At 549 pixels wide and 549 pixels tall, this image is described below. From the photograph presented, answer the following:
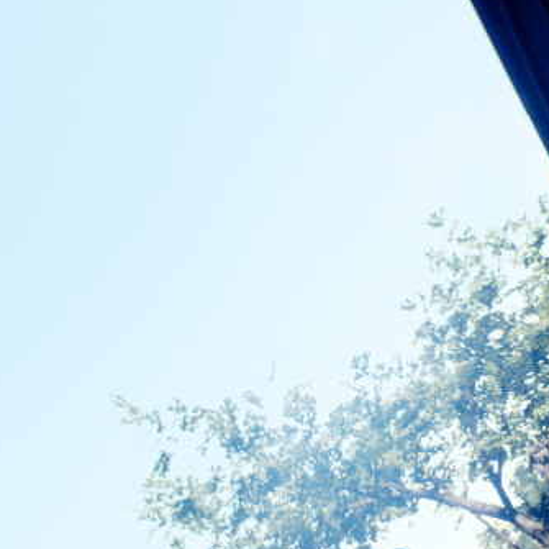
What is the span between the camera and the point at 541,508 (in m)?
20.2

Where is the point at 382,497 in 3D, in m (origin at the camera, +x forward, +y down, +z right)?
(15.10, 6.96, 3.39)

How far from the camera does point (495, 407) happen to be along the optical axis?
16432mm

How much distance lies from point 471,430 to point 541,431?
9.96 ft

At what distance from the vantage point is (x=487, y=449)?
13917 mm

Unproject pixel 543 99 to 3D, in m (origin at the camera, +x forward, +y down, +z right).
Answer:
(8.10, -2.59, 4.12)

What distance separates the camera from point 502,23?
6.62 m

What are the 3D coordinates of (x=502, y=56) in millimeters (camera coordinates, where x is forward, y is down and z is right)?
(7008, -2723, 2974)

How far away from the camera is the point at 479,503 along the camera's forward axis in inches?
575

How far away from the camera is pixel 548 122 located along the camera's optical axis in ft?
27.9

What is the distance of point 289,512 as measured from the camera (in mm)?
18117

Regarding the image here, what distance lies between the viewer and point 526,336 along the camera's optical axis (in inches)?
580

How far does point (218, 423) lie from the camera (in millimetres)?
12314
